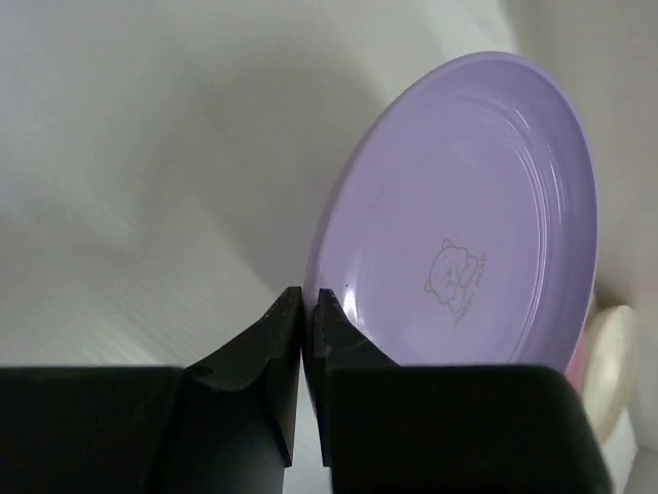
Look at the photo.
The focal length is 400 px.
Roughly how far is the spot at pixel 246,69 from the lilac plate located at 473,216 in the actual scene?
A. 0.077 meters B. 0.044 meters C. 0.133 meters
C.
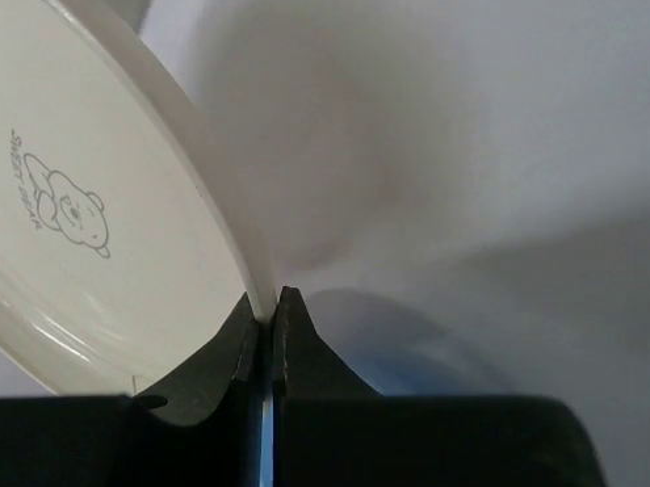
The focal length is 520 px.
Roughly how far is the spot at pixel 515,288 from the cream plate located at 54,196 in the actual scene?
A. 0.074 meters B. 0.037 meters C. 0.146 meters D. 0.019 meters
C.
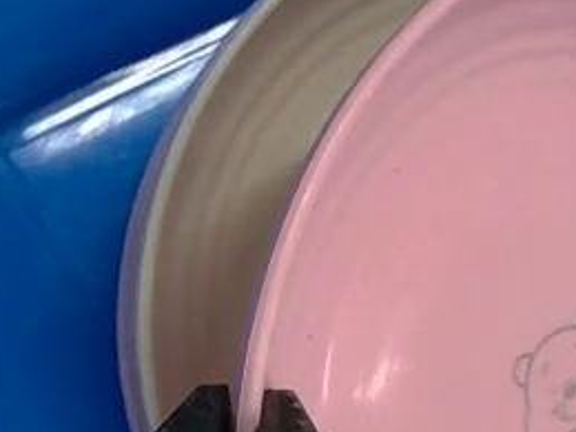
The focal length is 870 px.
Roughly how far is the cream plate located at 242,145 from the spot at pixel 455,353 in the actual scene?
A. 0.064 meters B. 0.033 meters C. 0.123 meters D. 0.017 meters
A.
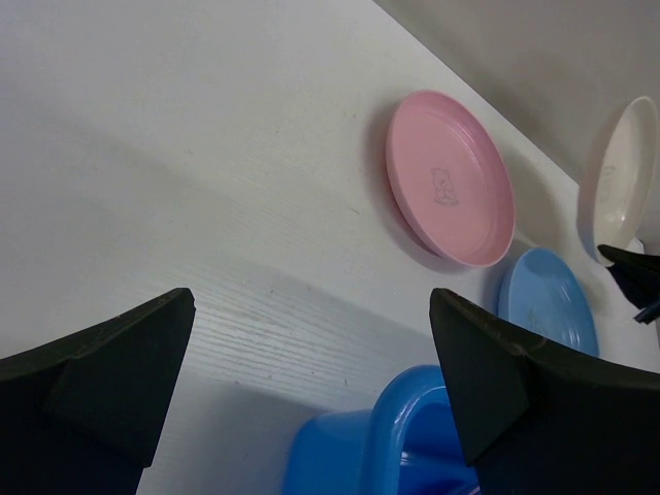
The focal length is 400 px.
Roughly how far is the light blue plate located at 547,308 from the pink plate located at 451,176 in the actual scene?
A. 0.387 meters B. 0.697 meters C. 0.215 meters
C.
